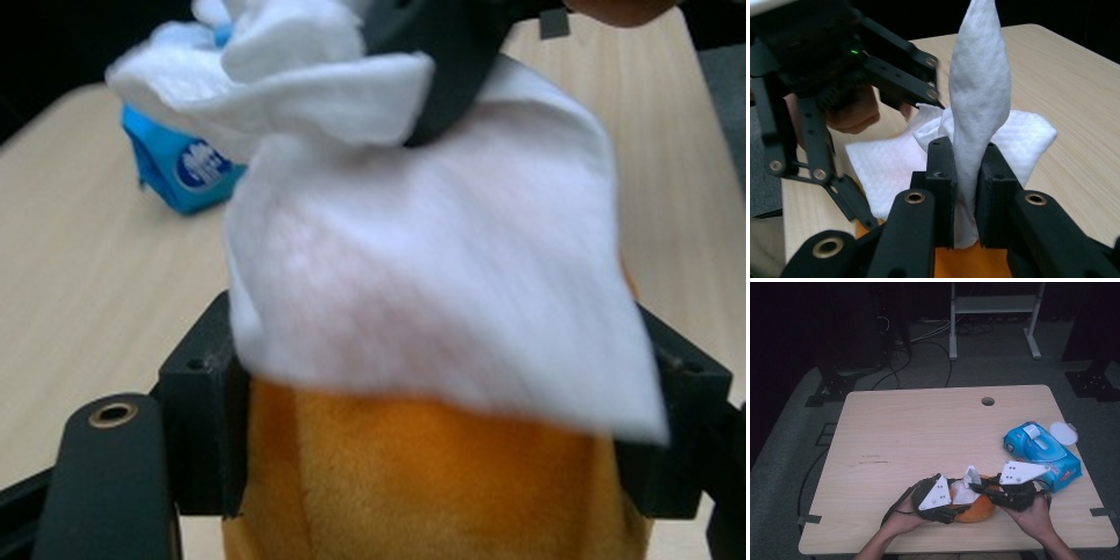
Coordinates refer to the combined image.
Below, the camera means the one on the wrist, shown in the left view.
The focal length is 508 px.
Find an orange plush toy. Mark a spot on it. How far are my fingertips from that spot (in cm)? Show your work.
Where the fingertips would meet: pixel (416, 313), depth ≈ 11.4 cm
Orange plush toy: pixel (427, 479), depth ≈ 6.9 cm
Forward = object depth - fingertip depth = 6.9 - 11.4 = -4.5 cm
Right of the fingertips ≈ -0.2 cm
Down from the fingertips ≈ 2.0 cm
Straight-line distance = √(forward² + right² + down²) = √((-4.5)² + (-0.2)² + 2.0²) = 4.9 cm
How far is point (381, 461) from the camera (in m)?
0.070
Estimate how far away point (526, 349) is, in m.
0.066
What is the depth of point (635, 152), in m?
0.264
